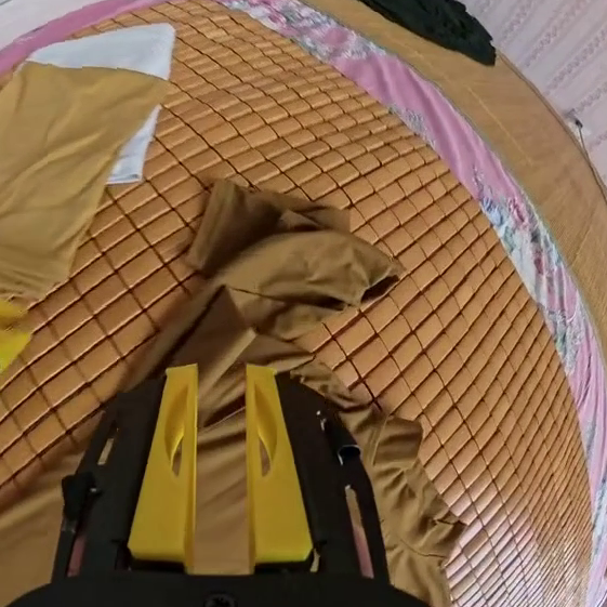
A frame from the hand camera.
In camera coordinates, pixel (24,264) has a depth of 0.204 m.
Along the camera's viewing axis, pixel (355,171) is 0.349 m out.
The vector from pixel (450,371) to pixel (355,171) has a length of 0.246 m.
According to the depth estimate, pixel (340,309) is 0.289 m from the camera.
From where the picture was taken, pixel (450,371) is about 0.319 m away.
